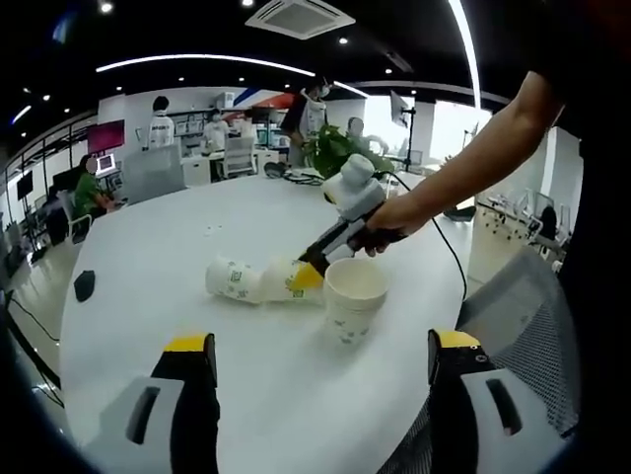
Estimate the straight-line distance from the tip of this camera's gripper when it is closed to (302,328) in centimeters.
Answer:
17.9

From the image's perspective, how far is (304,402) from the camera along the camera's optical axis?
18.0cm

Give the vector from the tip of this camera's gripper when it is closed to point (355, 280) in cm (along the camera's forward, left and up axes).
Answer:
(12.0, -4.4, -0.3)

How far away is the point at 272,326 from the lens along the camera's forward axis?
0.916ft

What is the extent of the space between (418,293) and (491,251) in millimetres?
2996

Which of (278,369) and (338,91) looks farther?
(338,91)

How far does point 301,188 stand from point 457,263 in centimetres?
75.9

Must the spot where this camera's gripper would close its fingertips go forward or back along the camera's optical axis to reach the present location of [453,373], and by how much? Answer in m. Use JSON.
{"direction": "back", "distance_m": 0.067}

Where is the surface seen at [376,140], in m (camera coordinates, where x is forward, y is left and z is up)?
(0.795, -0.234, 0.404)

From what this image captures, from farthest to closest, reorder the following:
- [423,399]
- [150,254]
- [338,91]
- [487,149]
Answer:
1. [338,91]
2. [150,254]
3. [487,149]
4. [423,399]

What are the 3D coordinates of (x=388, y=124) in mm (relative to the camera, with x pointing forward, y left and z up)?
(4995, -1896, 3098)

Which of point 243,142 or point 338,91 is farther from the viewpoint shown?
point 338,91

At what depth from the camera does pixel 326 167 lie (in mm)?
855

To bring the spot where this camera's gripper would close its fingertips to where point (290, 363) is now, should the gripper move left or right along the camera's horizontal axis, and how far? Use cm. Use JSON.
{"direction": "left", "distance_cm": 3.6}

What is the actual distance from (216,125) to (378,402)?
4.613m

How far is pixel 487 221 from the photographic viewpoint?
134.93 inches

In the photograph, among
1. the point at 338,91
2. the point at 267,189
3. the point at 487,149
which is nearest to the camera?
the point at 487,149

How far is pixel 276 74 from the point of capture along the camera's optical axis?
4.367 metres

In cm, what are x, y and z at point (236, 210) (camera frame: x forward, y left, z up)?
(67.2, 28.9, 8.8)

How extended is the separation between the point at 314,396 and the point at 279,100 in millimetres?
6899

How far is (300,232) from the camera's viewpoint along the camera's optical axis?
0.557 metres

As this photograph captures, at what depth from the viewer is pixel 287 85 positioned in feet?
16.672

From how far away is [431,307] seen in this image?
0.325 m

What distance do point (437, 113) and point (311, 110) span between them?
4824 mm

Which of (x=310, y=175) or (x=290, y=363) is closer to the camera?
(x=290, y=363)

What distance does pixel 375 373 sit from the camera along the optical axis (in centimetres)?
21.8

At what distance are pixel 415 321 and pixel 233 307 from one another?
297 mm
